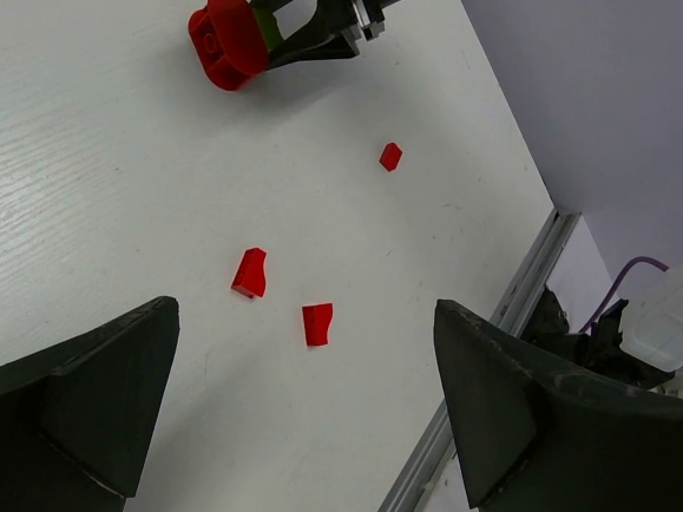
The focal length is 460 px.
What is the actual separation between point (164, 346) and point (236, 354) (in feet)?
0.646

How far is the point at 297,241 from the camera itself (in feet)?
1.242

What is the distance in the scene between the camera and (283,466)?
0.341 meters

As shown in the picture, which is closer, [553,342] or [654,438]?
[654,438]

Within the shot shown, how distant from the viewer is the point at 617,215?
0.725m

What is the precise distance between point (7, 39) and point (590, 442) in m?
0.335

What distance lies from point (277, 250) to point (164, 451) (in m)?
0.162

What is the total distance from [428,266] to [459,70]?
0.265 m

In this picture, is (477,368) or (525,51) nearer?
(477,368)

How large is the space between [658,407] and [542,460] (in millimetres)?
22

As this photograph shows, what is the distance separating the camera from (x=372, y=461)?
400 millimetres

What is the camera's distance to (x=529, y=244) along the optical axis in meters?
0.639

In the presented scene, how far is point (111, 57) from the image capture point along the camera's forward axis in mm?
296

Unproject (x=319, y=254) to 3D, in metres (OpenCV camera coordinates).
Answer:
(-0.019, -0.001, 0.391)

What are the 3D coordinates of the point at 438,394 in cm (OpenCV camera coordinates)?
(9.7, 14.0, 47.0)

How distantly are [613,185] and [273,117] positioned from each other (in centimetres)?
56.4

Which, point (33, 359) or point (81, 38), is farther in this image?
point (81, 38)

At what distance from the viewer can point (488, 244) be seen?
57.0cm

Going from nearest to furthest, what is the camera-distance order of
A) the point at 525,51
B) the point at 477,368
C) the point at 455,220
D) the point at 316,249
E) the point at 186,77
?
1. the point at 477,368
2. the point at 186,77
3. the point at 316,249
4. the point at 455,220
5. the point at 525,51

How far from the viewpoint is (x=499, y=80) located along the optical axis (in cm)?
69.5

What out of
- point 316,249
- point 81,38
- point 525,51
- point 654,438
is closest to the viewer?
point 654,438

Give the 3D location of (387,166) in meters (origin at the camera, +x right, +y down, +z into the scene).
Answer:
(0.045, -0.088, 0.459)

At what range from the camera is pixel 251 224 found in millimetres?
351
